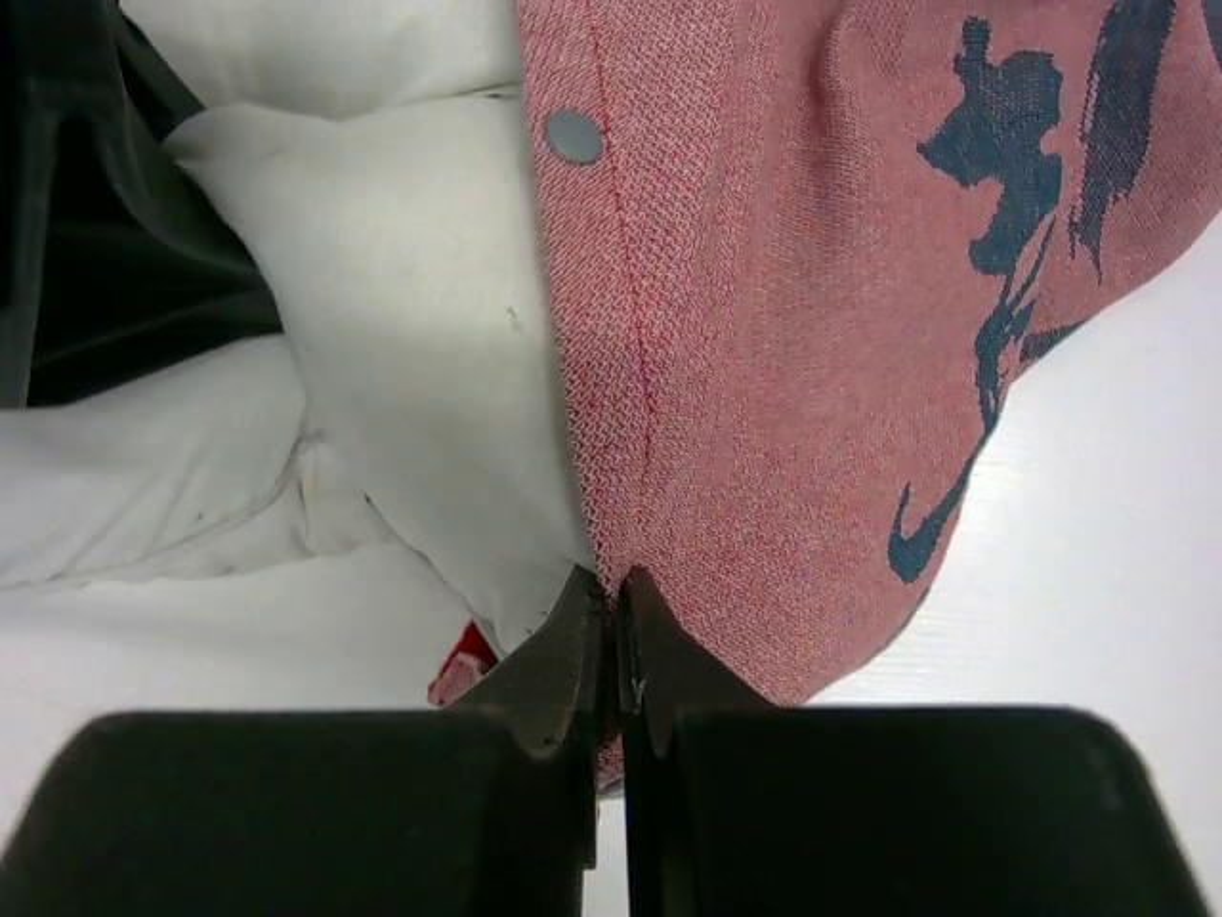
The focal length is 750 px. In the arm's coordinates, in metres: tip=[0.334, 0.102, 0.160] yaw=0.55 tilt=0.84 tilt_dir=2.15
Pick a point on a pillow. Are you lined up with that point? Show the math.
Pillow: at (403, 285)
Spot straight below the gripper: (627, 517)
Offset right in the picture ≈ -0.043 m
Offset up in the picture ≈ 0.062 m
Picture right, in the arm's axes = (cos(yaw), sin(yaw)) = (cos(0.55), sin(0.55)) = (0.853, 0.523)
Picture up, in the arm's axes = (-sin(yaw), cos(yaw)) = (-0.523, 0.853)
Move = offset right · picture right + offset up · picture up = -0.043 · (0.853, 0.523) + 0.062 · (-0.523, 0.853) = (-0.069, 0.030) m
New position = tip + move = (0.334, 0.102) + (-0.069, 0.030) = (0.265, 0.132) m
Length of the move = √((-0.069)² + 0.030²) = 0.075 m
Lined up (within 0.02 m)? 0.075 ≥ 0.02, so no
